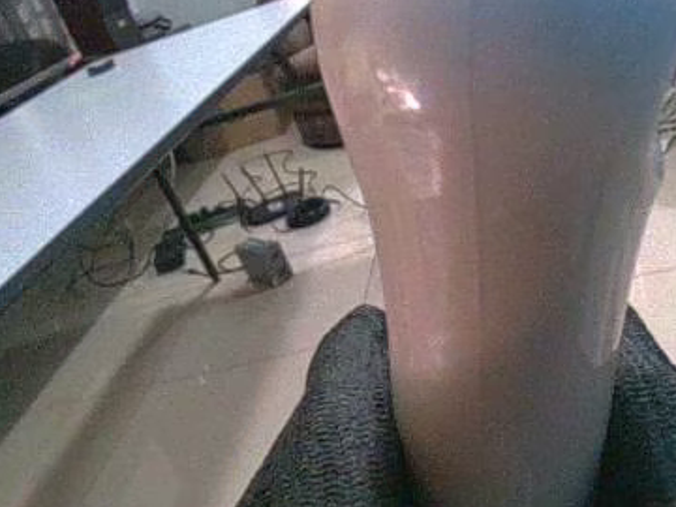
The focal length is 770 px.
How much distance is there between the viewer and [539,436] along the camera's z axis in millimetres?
61

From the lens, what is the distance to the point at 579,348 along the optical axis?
0.193 feet

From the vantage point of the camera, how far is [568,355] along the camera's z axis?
0.059 m

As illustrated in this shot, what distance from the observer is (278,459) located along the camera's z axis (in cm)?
7.1

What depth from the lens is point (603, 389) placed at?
0.206ft

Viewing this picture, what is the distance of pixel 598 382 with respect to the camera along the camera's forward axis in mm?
62
